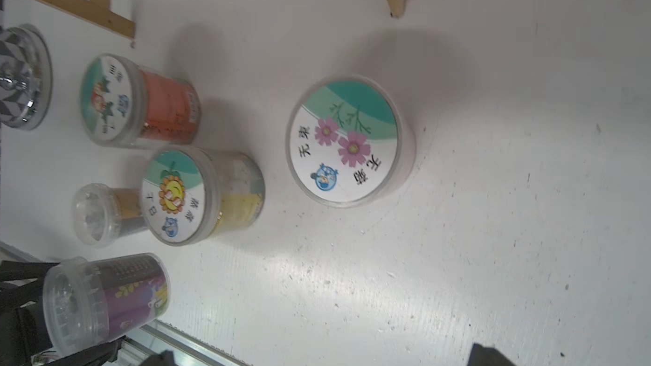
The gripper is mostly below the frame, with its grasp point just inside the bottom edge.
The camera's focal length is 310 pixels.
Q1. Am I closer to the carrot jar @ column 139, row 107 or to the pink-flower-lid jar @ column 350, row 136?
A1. The pink-flower-lid jar

